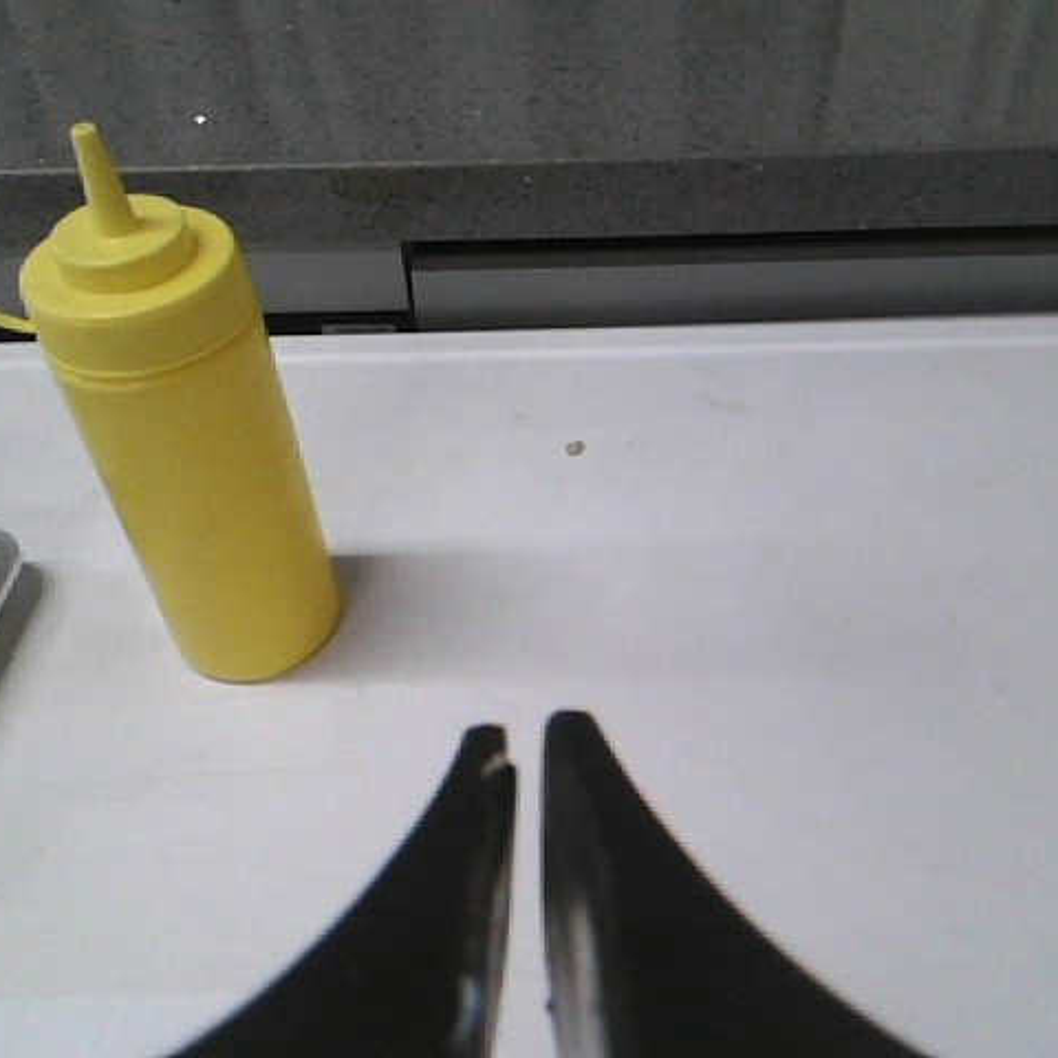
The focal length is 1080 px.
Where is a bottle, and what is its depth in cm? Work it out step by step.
Location: (139, 292)
Edges: (84, 437), (274, 360)
Size in the image = sqrt((274 - 84)^2 + (437 - 360)^2) = 205 px
Actual size: about 5.8 cm
Depth = focal length * actual size / size in the image = 1080 * 5.8 / 205 = 30.6 cm
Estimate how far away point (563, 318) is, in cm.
56.1
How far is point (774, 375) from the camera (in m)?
0.516
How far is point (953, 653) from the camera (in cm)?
39.6
